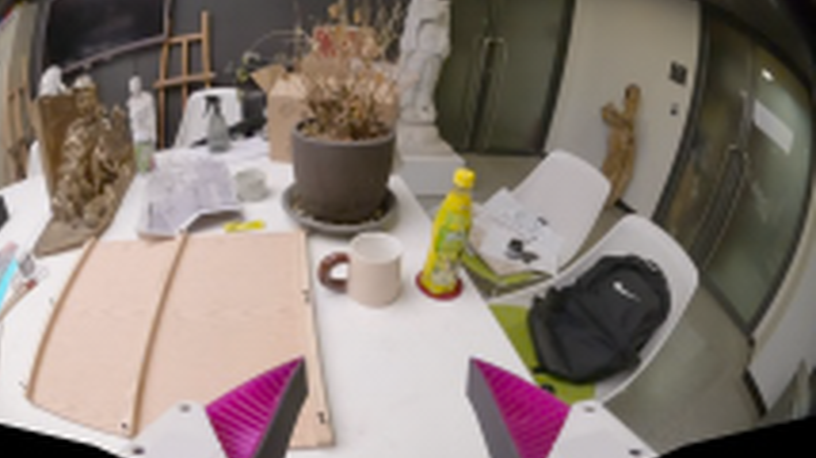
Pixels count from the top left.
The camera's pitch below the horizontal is 33°.
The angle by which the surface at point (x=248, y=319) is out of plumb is 89°.
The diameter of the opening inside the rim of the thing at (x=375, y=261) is 78 mm.
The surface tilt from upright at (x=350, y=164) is 1°.
